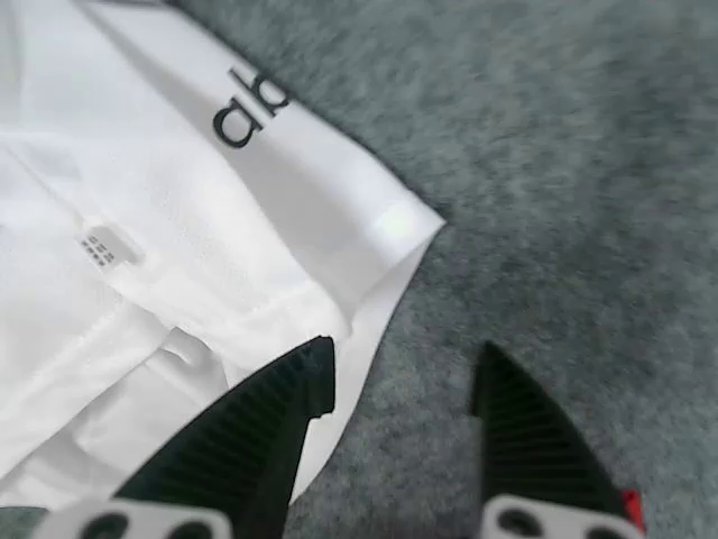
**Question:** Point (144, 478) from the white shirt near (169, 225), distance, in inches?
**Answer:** 4.1 inches

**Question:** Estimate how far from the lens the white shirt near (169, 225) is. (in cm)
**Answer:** 16.9 centimetres

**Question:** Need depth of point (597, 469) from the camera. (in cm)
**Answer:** 8.4 centimetres

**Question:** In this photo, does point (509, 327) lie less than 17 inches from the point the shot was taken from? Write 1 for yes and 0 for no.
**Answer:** 1

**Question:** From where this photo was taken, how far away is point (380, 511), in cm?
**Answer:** 22.6 centimetres

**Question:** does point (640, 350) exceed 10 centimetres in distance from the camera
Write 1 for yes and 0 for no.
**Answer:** 1

